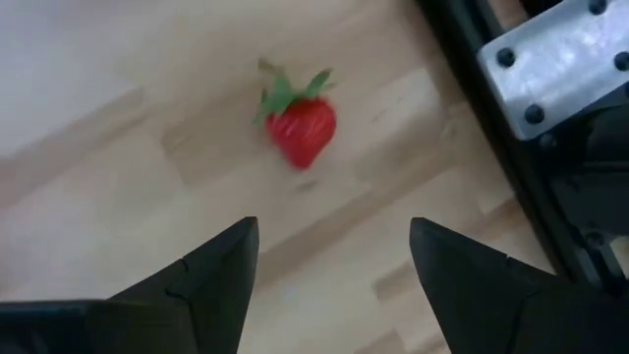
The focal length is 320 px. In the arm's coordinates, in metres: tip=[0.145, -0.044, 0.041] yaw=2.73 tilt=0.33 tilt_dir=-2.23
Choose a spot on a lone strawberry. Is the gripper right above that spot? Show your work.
Lone strawberry: pixel (300, 126)
Where the gripper would land: (324, 208)
Offset right in the picture: about -0.014 m
Offset up in the picture: about 0.040 m
Picture right, in the arm's axes = (cos(yaw), sin(yaw)) = (cos(2.73), sin(2.73)) = (-0.916, 0.400)
Picture up, in the arm's axes = (-sin(yaw), cos(yaw)) = (-0.400, -0.916)
Move = offset right * picture right + offset up * picture up = -0.014 * (-0.916, 0.400) + 0.040 * (-0.400, -0.916) = (-0.003, -0.042) m
New position = tip + move = (0.145, -0.044) + (-0.003, -0.042) = (0.142, -0.086) m
Length of the move = sqrt((-0.003)^2 + (-0.042)^2) = 0.042 m
Lined up (within 0.02 m)? 0.042 >= 0.02, so no
